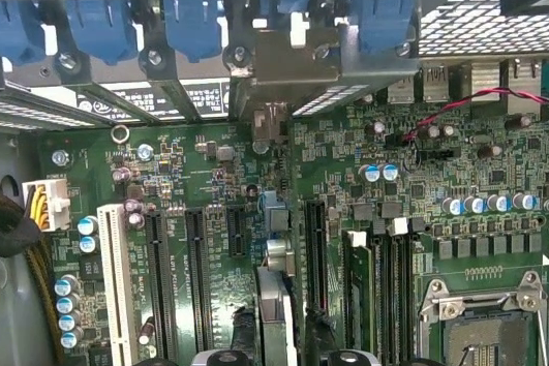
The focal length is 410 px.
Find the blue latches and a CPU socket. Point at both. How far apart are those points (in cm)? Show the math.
Blue latches: at (190, 25), depth ≈ 8.6 cm
CPU socket: at (485, 336), depth ≈ 22.7 cm
Gap in the image plane ≈ 18.2 cm
Depth gap = 22.7 - 8.6 = 14.1 cm
Total distance = √(gap in the image plane² + depth gap²) = √(18.2² + 14.1²) = 23.0 cm
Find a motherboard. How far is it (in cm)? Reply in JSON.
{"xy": [201, 164], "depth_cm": 20.8}
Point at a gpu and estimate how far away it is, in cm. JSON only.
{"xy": [278, 326], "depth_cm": 14.7}
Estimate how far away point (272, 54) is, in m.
0.099
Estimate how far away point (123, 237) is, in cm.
20.2
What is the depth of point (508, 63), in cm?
18.5
